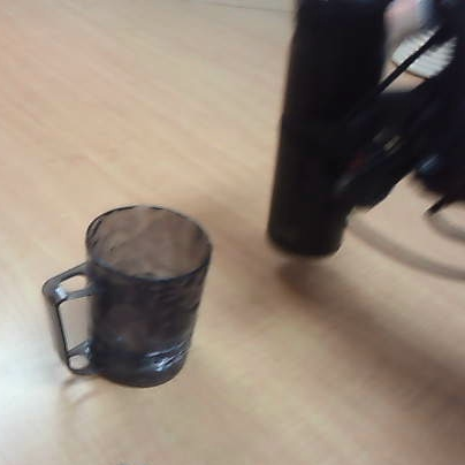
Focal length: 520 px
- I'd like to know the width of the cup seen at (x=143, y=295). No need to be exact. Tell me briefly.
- To grasp the cup seen at (x=143, y=295), the gripper must open about 9 cm.
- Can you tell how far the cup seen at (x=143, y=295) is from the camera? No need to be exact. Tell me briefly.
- The distance between the lens and the cup seen at (x=143, y=295) is 29 cm.
